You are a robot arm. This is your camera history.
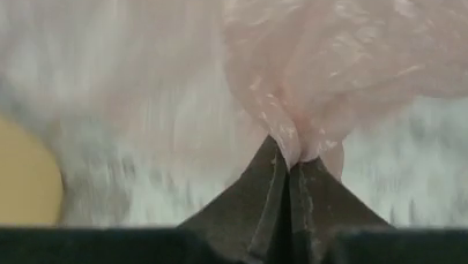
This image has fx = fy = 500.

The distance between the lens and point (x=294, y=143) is 128 mm.
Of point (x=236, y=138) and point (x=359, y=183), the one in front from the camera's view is point (x=359, y=183).
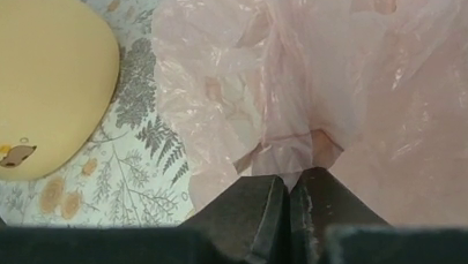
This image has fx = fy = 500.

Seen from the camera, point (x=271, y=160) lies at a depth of 113 mm.
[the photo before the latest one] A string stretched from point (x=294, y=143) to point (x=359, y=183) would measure 392 mm.
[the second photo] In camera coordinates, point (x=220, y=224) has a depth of 82 mm.
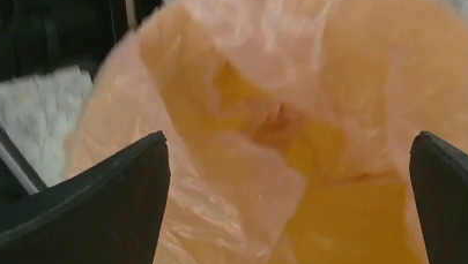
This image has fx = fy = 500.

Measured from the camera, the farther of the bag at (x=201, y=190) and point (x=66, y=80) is point (x=66, y=80).
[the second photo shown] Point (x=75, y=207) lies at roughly 506 mm from the camera.
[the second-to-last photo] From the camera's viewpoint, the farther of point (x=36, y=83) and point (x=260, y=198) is point (x=36, y=83).
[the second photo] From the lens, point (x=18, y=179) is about 542 mm away.
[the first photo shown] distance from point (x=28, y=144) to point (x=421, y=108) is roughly 449 mm
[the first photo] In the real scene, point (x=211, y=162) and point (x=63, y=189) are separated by 197 mm, point to point.
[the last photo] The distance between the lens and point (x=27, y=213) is 92 mm.
